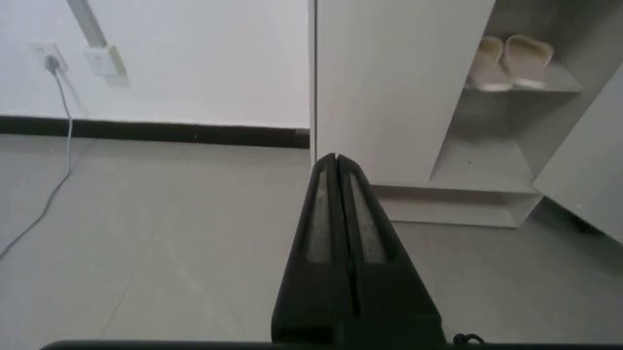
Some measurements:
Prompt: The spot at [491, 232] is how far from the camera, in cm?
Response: It's 80.1 centimetres away.

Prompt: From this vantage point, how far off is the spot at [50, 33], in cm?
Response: Approximately 81.2 centimetres.

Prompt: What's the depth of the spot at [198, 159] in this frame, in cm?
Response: Estimated at 97.3 centimetres.

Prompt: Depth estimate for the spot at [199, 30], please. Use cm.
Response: Roughly 77.5 centimetres.

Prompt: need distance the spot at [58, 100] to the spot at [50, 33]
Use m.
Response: ~0.221 metres

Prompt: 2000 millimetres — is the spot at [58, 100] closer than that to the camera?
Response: yes

